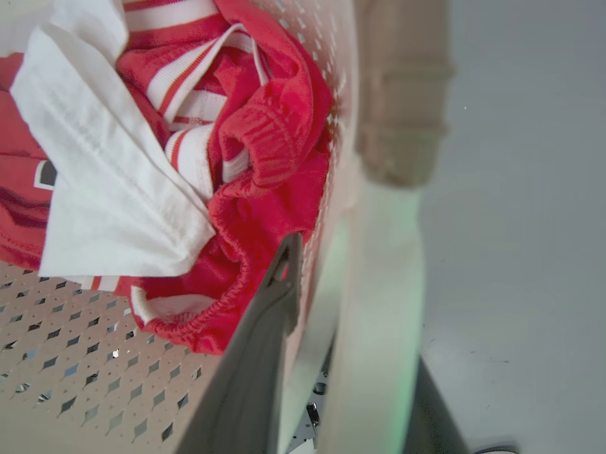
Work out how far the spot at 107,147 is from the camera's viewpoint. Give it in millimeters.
Approximately 138 millimeters.
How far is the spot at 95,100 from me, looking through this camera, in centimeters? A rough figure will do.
Approximately 14 centimeters.
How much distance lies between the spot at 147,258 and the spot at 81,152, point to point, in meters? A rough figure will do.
Approximately 0.05 meters.
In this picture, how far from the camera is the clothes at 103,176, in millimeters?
Approximately 138 millimeters.
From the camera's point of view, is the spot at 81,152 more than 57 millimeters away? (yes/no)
Yes.
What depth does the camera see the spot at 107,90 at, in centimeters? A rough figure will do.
Approximately 14 centimeters.
